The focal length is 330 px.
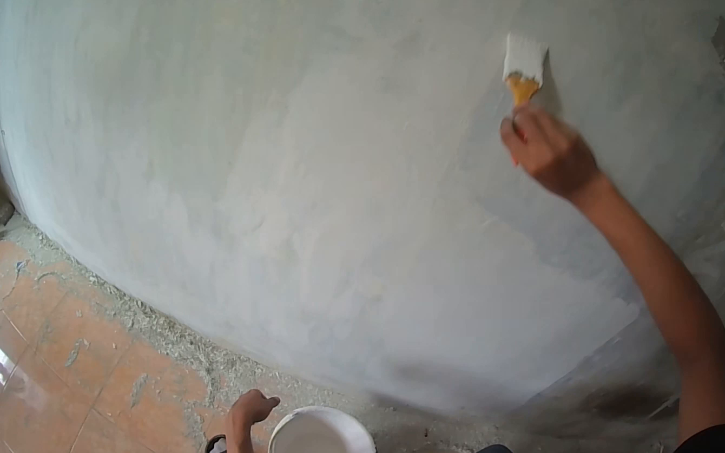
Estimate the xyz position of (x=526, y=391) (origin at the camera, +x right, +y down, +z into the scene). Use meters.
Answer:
(0.492, 0.504, 0.835)

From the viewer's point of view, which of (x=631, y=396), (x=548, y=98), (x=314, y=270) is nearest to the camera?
(x=548, y=98)

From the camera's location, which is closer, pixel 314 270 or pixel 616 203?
pixel 616 203

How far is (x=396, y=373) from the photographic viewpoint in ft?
2.937

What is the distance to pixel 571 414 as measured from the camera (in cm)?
91.1

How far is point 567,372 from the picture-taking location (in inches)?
29.16

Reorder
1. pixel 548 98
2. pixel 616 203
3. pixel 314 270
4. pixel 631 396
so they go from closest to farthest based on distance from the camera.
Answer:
1. pixel 616 203
2. pixel 548 98
3. pixel 314 270
4. pixel 631 396

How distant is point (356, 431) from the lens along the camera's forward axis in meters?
0.801

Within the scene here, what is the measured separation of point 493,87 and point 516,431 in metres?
1.257

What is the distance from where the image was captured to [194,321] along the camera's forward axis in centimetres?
100.7

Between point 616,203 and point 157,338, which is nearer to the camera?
point 616,203

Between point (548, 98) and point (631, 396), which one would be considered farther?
point (631, 396)

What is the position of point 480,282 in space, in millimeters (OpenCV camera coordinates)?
(230, 109, 612)

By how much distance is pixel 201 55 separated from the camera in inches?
18.03

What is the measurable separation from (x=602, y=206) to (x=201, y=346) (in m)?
1.184

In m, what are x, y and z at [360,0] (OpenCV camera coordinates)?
(-0.009, -0.300, 0.368)

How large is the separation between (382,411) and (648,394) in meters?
1.071

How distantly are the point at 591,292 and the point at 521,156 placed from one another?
0.452 meters

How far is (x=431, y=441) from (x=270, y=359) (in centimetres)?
63.3

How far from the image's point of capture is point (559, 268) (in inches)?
21.21

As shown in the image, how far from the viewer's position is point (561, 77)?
366 mm

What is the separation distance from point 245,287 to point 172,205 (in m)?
0.276

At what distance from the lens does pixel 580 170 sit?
0.287 meters
